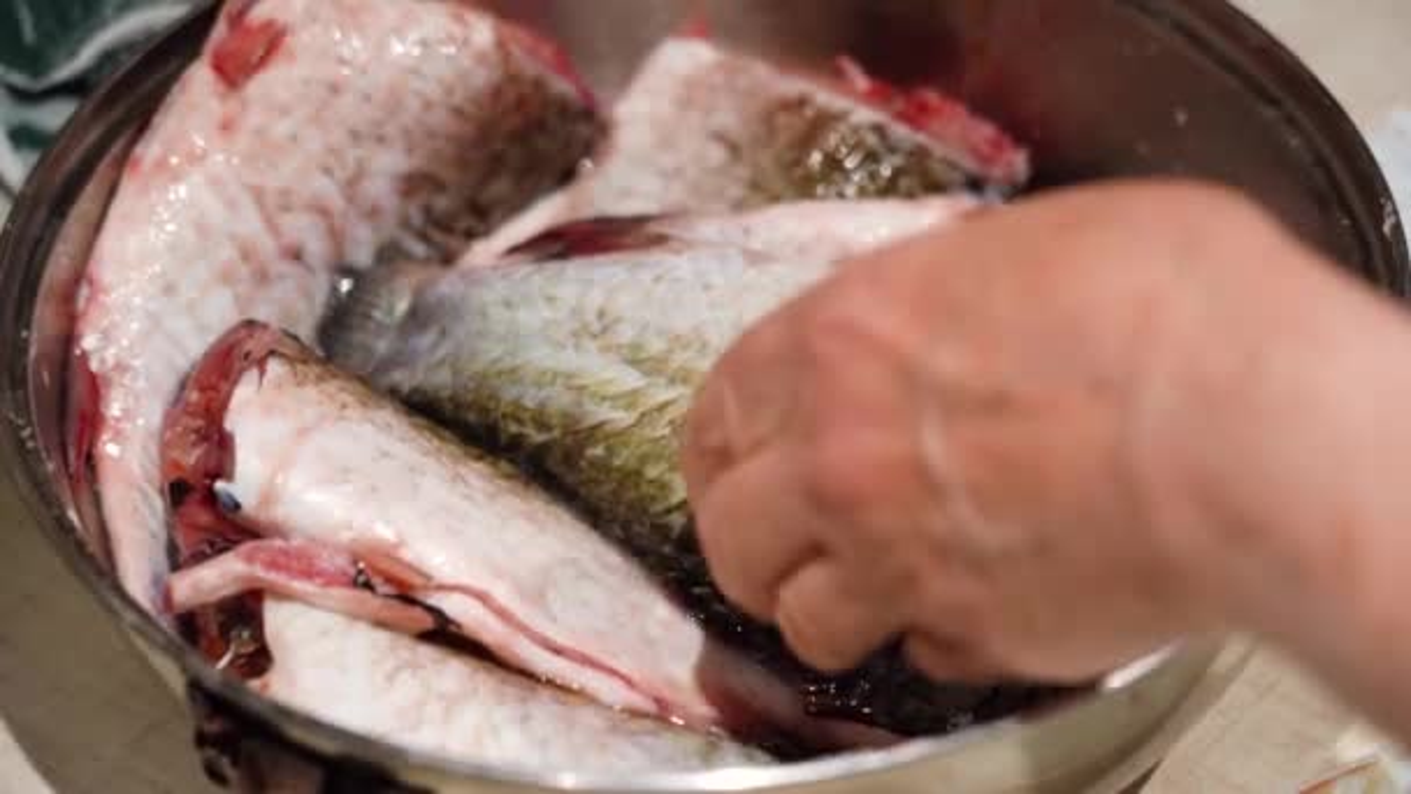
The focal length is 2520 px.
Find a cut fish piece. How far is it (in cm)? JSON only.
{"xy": [435, 539], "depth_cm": 49.6}
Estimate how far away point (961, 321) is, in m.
0.380
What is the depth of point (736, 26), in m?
0.657
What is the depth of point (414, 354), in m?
0.569
